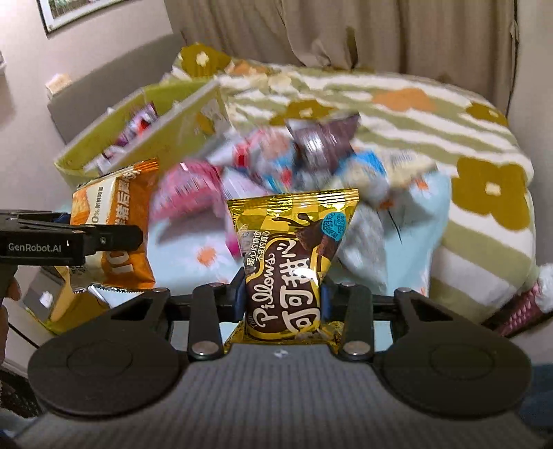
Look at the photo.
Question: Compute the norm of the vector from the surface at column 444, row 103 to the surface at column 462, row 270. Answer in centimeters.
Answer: ~71.3 centimetres

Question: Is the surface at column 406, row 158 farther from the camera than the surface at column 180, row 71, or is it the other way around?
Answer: the surface at column 180, row 71

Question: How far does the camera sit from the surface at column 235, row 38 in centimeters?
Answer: ~139.6 centimetres

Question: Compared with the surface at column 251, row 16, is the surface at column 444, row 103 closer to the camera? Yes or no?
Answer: yes

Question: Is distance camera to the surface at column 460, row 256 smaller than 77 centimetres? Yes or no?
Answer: yes

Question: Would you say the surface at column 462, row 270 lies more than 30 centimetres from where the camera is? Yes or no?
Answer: yes

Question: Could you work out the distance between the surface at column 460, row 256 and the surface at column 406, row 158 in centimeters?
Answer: ~35.3 centimetres

